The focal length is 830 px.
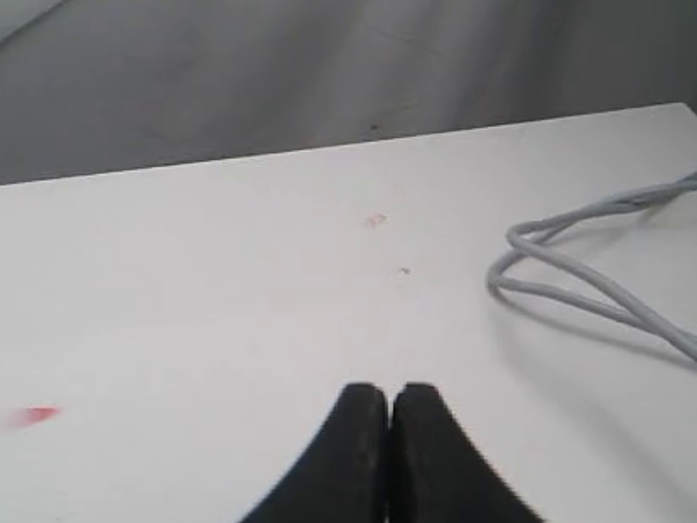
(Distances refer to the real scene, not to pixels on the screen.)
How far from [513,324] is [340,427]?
0.386m

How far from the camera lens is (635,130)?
25.99 inches

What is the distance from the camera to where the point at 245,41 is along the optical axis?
943 millimetres

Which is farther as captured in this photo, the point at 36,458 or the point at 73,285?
the point at 73,285

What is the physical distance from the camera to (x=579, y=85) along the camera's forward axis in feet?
3.261

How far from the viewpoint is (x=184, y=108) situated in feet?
3.198

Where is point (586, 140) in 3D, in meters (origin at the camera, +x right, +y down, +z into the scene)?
(0.189, -0.096, 0.653)

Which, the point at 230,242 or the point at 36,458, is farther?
the point at 230,242

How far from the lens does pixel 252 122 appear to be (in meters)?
0.994

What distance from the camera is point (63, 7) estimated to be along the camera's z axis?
89.7cm

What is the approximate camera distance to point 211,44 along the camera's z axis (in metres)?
0.939

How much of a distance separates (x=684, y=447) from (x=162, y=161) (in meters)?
0.752

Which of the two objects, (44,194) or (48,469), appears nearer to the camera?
(48,469)

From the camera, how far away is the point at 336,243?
567 mm

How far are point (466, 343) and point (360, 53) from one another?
57.5 centimetres

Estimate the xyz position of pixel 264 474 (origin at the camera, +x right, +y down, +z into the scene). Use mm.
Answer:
(-40, 102, 402)

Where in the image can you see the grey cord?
[684, 341]

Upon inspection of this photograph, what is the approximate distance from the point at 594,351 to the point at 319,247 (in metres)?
0.202
